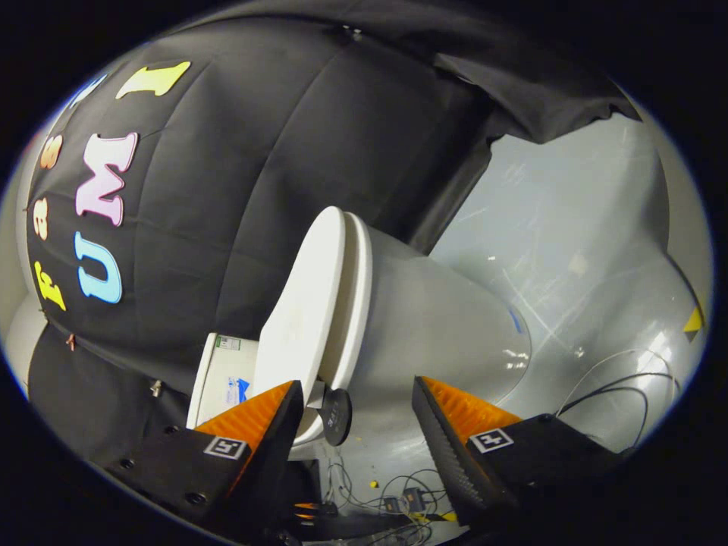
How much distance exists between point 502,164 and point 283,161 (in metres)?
0.608

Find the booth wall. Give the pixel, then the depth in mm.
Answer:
(289,152), 566 mm

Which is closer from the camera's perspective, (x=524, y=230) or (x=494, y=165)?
(x=524, y=230)

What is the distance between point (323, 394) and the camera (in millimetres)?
165

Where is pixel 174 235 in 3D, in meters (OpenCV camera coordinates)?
(-0.588, -0.143, 0.605)

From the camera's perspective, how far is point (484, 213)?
0.586 metres

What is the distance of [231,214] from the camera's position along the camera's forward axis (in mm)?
622

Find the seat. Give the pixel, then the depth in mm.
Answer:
(356, 303), 179 mm

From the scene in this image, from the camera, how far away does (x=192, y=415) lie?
1.125 ft

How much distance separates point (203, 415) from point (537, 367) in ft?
2.185

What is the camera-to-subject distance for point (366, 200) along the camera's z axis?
687mm

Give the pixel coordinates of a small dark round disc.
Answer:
(336, 415)

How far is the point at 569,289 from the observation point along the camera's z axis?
13.33 inches

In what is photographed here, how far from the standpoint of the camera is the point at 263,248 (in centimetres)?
70.2

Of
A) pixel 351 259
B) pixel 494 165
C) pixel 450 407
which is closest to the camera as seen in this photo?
pixel 450 407

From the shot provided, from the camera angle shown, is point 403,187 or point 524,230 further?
point 403,187

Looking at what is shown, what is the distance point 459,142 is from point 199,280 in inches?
38.45

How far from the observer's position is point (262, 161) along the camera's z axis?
56.3cm

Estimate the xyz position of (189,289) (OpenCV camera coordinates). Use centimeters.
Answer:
(-60.4, 5.8, 71.1)

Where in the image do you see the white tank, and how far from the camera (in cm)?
(219, 381), 44.9 cm

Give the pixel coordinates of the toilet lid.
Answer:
[304, 303]

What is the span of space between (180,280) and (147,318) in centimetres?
32.0

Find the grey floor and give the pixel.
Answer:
[569,228]
